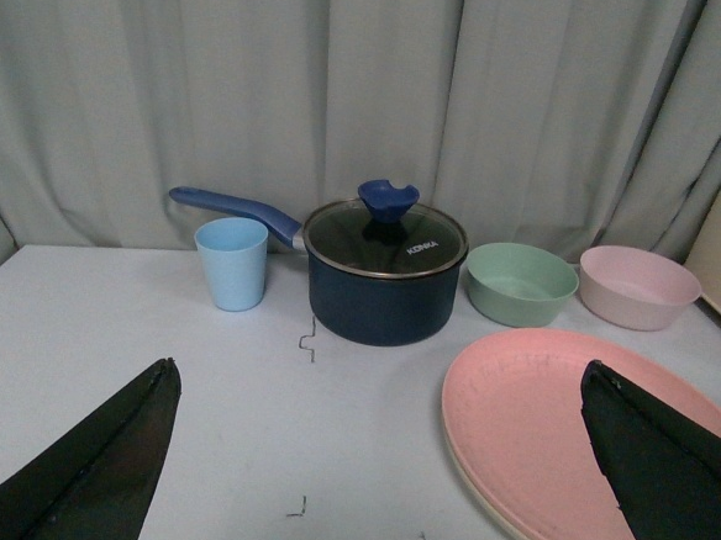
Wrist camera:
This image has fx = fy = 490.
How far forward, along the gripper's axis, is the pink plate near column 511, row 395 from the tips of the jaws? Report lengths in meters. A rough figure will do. about 0.24 meters
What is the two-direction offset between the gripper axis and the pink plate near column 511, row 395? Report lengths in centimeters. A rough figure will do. right 16 centimeters, down 25 centimeters
